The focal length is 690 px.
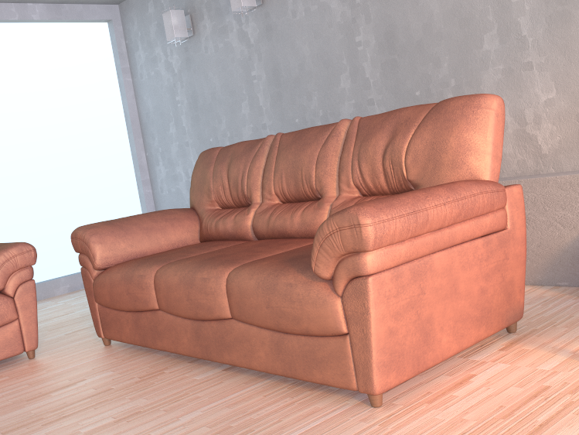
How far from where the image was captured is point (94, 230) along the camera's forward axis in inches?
141

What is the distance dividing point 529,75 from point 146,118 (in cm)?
376

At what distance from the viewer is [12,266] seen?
3567 mm

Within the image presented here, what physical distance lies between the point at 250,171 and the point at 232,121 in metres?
1.79

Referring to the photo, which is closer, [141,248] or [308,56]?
[141,248]

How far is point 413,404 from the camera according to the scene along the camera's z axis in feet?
7.22

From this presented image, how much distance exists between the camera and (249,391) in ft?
8.45

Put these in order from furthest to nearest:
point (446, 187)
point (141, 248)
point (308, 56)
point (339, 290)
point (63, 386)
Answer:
point (308, 56) → point (141, 248) → point (63, 386) → point (446, 187) → point (339, 290)

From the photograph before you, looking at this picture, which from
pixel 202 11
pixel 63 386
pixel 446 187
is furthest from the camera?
pixel 202 11

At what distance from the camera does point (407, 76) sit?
13.1 feet

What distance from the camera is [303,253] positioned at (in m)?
2.67

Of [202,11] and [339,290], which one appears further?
[202,11]

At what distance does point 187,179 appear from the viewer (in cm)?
591

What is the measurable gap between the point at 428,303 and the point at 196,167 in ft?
6.85

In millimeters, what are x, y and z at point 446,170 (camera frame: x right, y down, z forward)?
(605, -181, 2655)

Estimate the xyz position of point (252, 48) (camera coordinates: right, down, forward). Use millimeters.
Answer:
(-271, -1232, 4963)

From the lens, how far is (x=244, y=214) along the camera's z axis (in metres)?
3.55

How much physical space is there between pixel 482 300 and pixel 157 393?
1.31m

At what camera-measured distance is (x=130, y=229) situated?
3678 millimetres

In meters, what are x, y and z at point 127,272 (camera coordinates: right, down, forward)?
(-0.78, 0.26, 3.28)

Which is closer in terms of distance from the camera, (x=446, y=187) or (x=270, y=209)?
(x=446, y=187)

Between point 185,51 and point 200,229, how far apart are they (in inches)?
89.6

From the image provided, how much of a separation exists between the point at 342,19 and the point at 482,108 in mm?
1873
